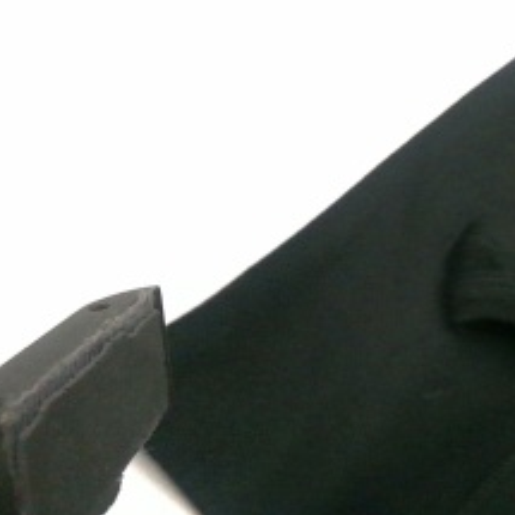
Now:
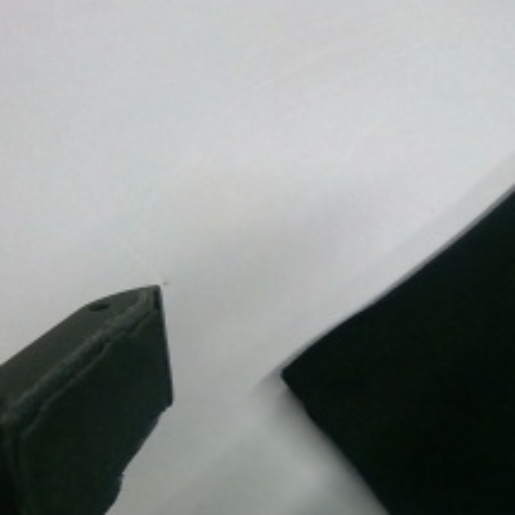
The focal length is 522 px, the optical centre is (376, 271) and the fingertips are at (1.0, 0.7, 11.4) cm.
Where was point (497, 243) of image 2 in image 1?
[326, 240]
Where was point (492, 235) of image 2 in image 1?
[321, 233]
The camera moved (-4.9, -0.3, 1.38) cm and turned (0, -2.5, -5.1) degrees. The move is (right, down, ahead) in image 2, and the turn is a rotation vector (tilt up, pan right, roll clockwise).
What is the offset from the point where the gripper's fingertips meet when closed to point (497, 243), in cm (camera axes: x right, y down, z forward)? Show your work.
Match in image 1: (326, 240)
Lens distortion: small
Without the rotation = (326, 240) rotated by (0, 2.5, 5.1) degrees = (352, 237)
Parallax in x = 352 - 497 = -145 px
Pixels from centre = 352 - 376 = -24 px
Depth = (focal length * move right - pixels from centre * move ahead) / parallax = (522 * (-4.9) - (-24) * 1.38) / (-145) = (-2557.8 - (-33.12)) / (-145) = -2524.68 / (-145) = 17.4 cm
Right of the camera = (x - centre x) * depth / focal length = (497 - 376) * 17.4 / 522 = 4.0 cm
Down from the camera = (y - centre y) * depth / focal length = (243 - 271) * 17.4 / 522 = -0.9 cm
From the fingertips = (right, down, depth) - fingertips = (4.0, -0.9, 17.4) - (1.0, 0.7, 11.4) = (3.0, -1.6, 6.0) cm
Between the fingers? no
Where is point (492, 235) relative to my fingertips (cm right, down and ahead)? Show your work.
Match in image 1: (321, 233)
Lens distortion: small
Without the rotation = (321, 233) rotated by (0, 2.5, 5.1) degrees = (347, 229)
Parallax in x = 347 - 492 = -145 px
Pixels from centre = 347 - 376 = -29 px
Depth = (focal length * move right - pixels from centre * move ahead) / parallax = (522 * (-4.9) - (-29) * 1.38) / (-145) = (-2557.8 - (-40.02)) / (-145) = -2517.78 / (-145) = 17.4 cm
Right of the camera = (x - centre x) * depth / focal length = (492 - 376) * 17.4 / 522 = 3.9 cm
Down from the camera = (y - centre y) * depth / focal length = (235 - 271) * 17.4 / 522 = -1.2 cm
From the fingertips = (right, down, depth) - fingertips = (3.9, -1.2, 17.4) - (1.0, 0.7, 11.4) = (2.9, -1.9, 6.0) cm
Between the fingers? no
